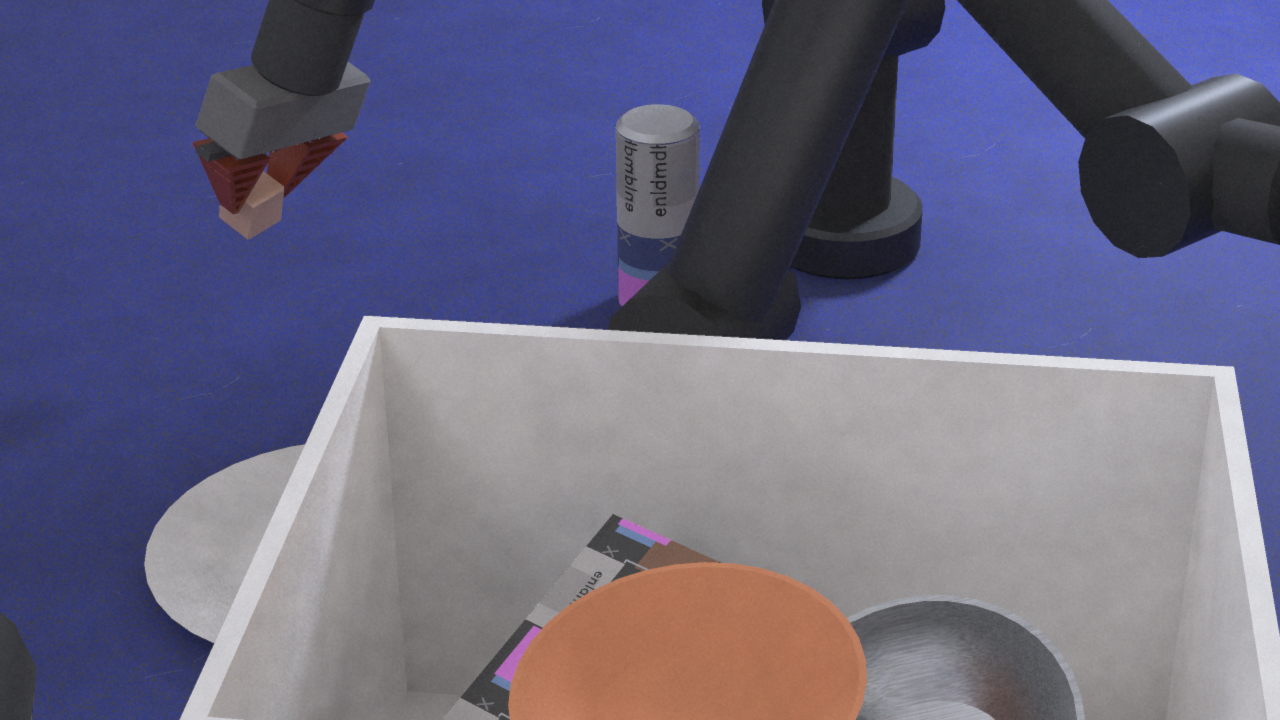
Euclidean distance the surface at column 253, row 112 to the surface at column 316, row 176 = 0.35 m
closer: the surface at column 316, row 176 or the block located at column 257, row 208 = the block located at column 257, row 208
range to the can located at column 653, row 189 = 1.47 m
